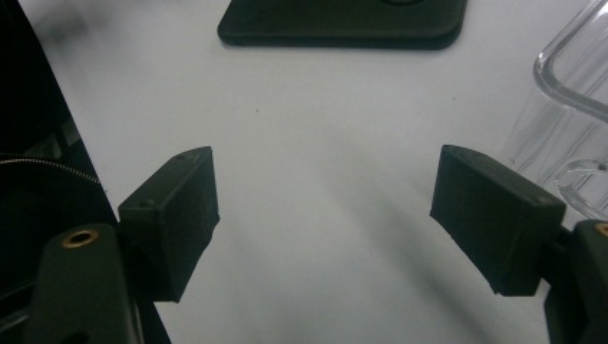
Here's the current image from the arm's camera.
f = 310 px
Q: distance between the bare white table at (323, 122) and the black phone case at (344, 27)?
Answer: They're about 6.1cm apart.
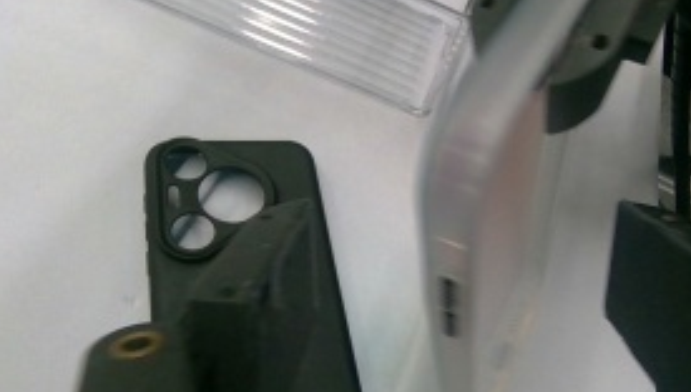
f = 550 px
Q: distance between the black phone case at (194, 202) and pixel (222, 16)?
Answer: They're about 13.2cm apart.
